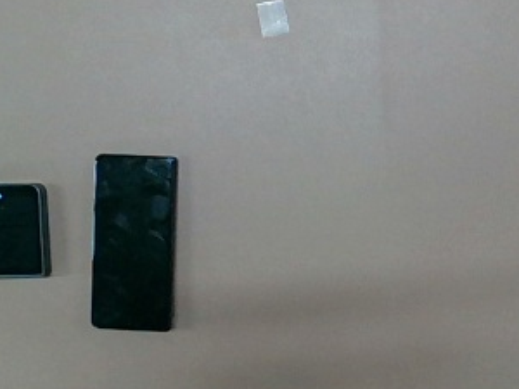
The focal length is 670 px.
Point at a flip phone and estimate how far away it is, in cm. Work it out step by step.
Position in the image: (6, 230)
Edges: (5, 184), (5, 277)
Apparent span = 277 - 184 = 93 px
Physical span ≈ 8.3 cm
Distance from the camera = focal length · physical span / apparent span = 670 · 8.3 / 93 = 59.8 cm
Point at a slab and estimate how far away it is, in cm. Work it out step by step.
Position in the image: (135, 241)
Edges: (132, 328), (137, 156)
Apparent span = √((137 - 132)² + (328 - 156)²) = 172 px
Physical span ≈ 15.6 cm
Distance from the camera = focal length · physical span / apparent span = 670 · 15.6 / 172 = 60.8 cm
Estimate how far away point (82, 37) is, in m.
0.588
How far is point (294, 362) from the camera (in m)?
0.615
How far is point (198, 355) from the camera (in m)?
0.614
